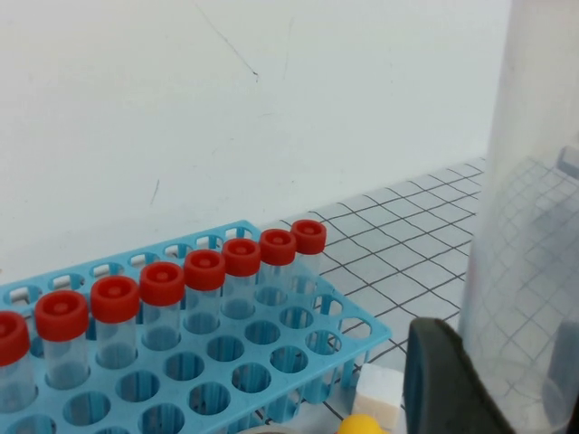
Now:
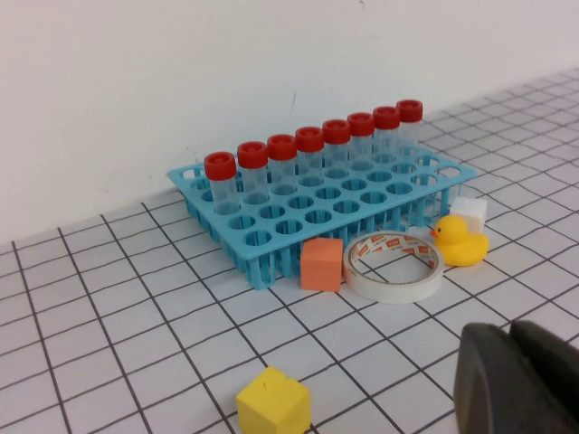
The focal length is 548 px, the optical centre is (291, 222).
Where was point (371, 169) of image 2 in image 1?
[252, 317]
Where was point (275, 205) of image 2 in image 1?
[96, 392]
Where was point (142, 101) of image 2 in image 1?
out of view
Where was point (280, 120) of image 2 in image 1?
[136, 216]
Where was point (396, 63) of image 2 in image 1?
[294, 149]
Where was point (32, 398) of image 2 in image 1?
out of view
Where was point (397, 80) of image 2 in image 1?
[294, 167]
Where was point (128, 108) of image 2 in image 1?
out of view
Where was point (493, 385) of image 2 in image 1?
on the gripper
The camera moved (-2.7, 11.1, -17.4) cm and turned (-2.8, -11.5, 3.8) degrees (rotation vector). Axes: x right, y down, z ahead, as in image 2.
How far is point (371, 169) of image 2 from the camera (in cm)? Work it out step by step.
Same point in image 1: (252, 317)
Lens distortion: small
Without the rotation = (252, 317) rotated by (2.8, 11.5, -3.8) degrees = (368, 289)
Parallax in y = 289 − 169 = 120 px
Pixels from centre = 289 − 222 = 67 px
Depth = (focal length × move down − pixels from centre × move ahead) / parallax = (548 × 11.1 − 67 × (-17.4)) / 120 = (6082.8 − (-1165.8)) / 120 = 7248.6 / 120 = 60.4 cm
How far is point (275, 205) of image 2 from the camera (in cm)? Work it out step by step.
Same point in image 1: (96, 392)
Lens distortion: small
Without the rotation = (96, 392) rotated by (2.8, 11.5, -3.8) degrees = (225, 364)
Parallax in y = 364 − 205 = 159 px
Pixels from centre = 364 − 222 = 142 px
Depth = (focal length × move down − pixels from centre × move ahead) / parallax = (548 × 11.1 − 142 × (-17.4)) / 159 = (6082.8 − (-2470.8)) / 159 = 8553.6 / 159 = 53.8 cm
